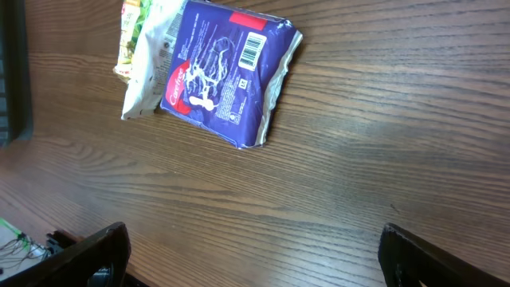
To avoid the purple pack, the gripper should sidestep right.
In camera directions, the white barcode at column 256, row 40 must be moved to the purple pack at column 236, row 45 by 19 millimetres to the left, 2 millimetres down and 7 millimetres forward.
